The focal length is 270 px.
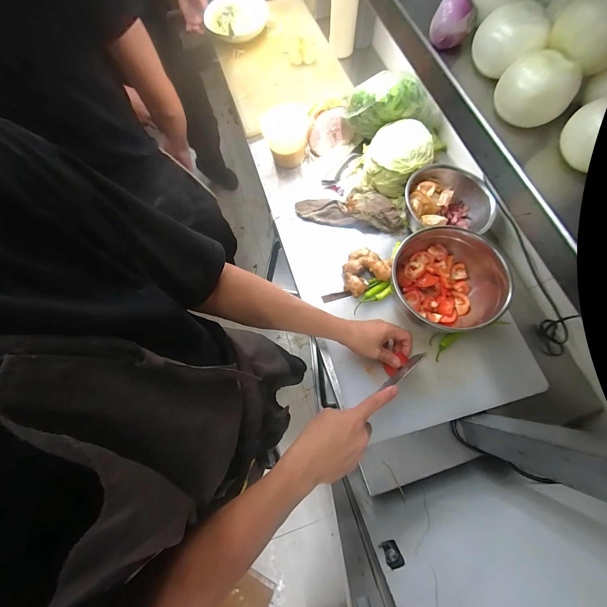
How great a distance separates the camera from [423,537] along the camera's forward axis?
447 millimetres

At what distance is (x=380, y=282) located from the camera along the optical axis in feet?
2.07

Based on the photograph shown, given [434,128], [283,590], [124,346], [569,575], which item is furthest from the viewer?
[283,590]

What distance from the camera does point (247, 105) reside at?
2.729 ft

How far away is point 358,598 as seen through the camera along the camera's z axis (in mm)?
362

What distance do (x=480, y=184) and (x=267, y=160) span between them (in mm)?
557

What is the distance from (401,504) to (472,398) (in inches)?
10.57

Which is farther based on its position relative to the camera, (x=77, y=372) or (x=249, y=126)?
(x=249, y=126)

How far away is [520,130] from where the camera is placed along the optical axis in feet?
0.91

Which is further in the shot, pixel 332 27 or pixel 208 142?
pixel 208 142

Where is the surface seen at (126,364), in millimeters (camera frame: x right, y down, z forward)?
(-138, 47, 211)

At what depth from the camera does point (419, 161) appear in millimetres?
615

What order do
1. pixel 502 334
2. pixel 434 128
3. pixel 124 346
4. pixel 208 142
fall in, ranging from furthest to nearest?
1. pixel 208 142
2. pixel 434 128
3. pixel 502 334
4. pixel 124 346

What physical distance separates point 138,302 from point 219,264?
169mm

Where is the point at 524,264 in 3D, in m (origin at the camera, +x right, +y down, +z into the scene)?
(0.517, -0.092, 0.636)

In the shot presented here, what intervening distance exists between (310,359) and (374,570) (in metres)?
1.12

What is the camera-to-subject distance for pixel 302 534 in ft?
4.23

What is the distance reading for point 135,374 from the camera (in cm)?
21.8

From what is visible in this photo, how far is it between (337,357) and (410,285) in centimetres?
23.1

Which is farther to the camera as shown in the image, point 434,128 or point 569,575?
point 434,128

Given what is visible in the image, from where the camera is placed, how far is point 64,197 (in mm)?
189

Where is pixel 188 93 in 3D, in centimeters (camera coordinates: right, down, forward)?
(-65.7, -119.2, 154.3)

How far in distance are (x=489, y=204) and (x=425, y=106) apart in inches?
10.77
